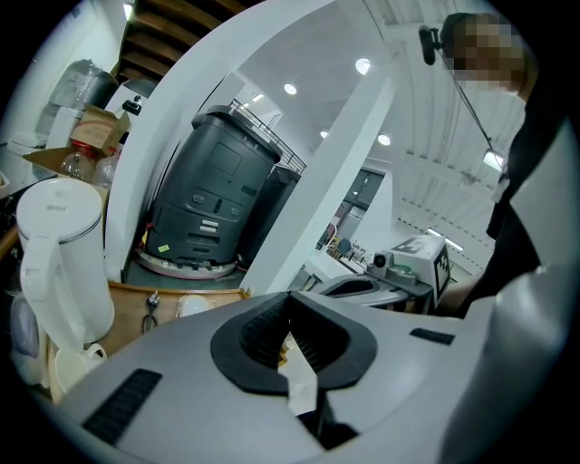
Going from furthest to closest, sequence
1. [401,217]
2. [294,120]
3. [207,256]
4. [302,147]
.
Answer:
1. [302,147]
2. [294,120]
3. [401,217]
4. [207,256]

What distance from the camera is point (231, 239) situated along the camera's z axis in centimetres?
89.2

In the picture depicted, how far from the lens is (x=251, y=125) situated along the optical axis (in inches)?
22.50

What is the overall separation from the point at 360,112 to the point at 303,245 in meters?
0.952

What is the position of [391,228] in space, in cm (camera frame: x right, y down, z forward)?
(377.8, -1.5, 437.2)

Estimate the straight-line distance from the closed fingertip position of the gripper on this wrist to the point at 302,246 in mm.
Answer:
698

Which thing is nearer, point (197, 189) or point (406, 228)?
point (197, 189)

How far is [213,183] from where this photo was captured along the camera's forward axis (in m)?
0.641

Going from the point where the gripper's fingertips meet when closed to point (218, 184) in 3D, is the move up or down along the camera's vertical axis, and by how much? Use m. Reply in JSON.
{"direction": "up", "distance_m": 0.293}

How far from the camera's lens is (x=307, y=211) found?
761 mm

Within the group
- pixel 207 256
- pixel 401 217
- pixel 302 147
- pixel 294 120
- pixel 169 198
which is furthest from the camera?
pixel 302 147

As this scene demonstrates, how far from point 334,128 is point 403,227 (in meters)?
5.134

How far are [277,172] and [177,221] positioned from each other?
34.62 inches

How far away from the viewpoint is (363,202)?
18.160 ft

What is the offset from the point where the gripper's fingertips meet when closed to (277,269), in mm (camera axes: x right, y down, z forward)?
(-75, 188, 681)

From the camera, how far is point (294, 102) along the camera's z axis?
3761mm

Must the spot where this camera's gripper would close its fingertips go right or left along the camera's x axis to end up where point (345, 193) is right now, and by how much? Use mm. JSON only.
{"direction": "right", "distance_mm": 353}

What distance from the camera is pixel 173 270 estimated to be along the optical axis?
25.15 inches

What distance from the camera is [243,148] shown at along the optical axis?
0.653m

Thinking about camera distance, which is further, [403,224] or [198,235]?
[403,224]

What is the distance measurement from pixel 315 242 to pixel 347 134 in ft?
2.345

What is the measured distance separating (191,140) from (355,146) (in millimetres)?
890

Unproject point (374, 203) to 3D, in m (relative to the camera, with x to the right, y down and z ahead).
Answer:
(3.481, -1.049, 4.967)

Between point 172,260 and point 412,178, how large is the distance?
3732mm

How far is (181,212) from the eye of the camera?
1.956ft

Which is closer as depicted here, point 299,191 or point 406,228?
point 299,191

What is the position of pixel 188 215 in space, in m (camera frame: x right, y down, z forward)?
(-0.526, -0.074, 0.624)
